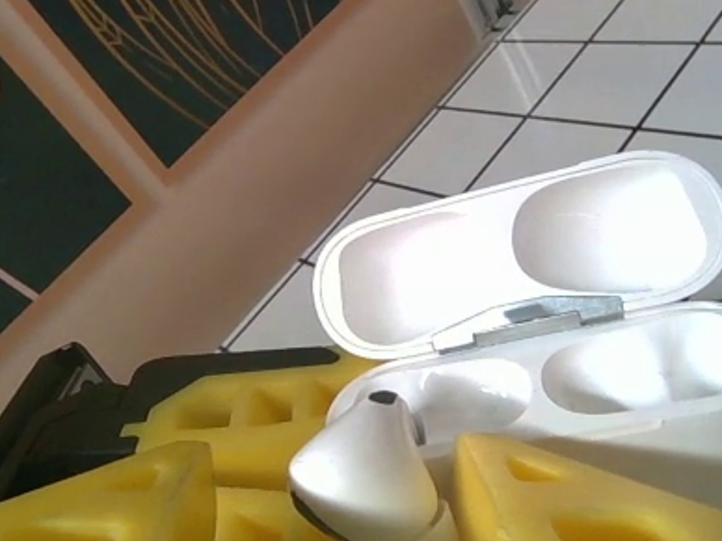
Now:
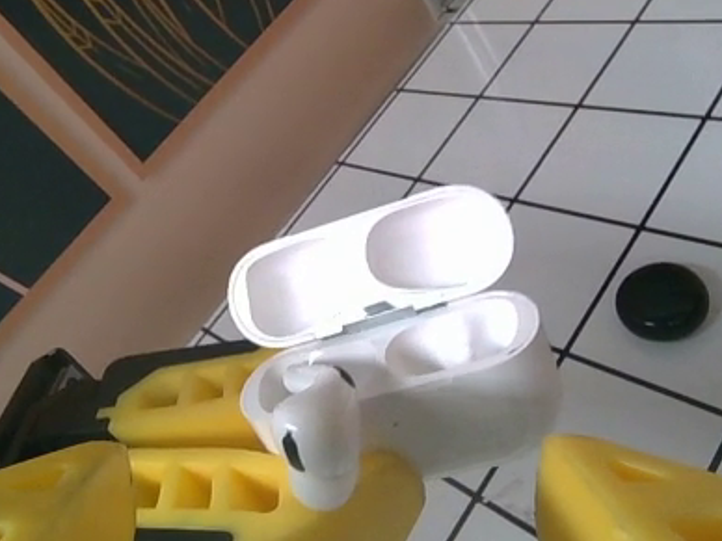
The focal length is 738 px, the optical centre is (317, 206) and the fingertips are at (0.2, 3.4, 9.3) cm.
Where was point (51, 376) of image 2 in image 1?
[62, 376]
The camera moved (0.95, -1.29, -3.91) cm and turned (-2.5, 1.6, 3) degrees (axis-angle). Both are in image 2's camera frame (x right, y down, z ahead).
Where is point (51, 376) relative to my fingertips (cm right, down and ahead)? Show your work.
In image 1: (62, 376)
Lens distortion: small
Corrected for the turn = (62, 376) rotated by (2.5, -1.6, -3) degrees = (50, 358)
Disparity in y = 358 - 376 = -18 px
Pixels from centre = 358 - 206 = 152 px
Depth = (focal length × move down - pixels from centre × move ahead) / disparity = (738 × (-1.29) - 152 × (-3.91)) / (-18) = (-952.02 - (-594.32)) / (-18) = -357.7 / (-18) = 19.9 cm
Right of the camera = (x - centre x) × depth / focal length = (51 - 317) × 19.9 / 738 = -7.2 cm
Down from the camera = (y - centre y) × depth / focal length = (376 - 206) × 19.9 / 738 = 4.6 cm
Offset = (right, down, depth) - fingertips = (-7.2, 4.6, 19.9) - (0.2, 3.4, 9.3) = (-7.4, 1.2, 10.6) cm
Is that point where the fingertips would close? no
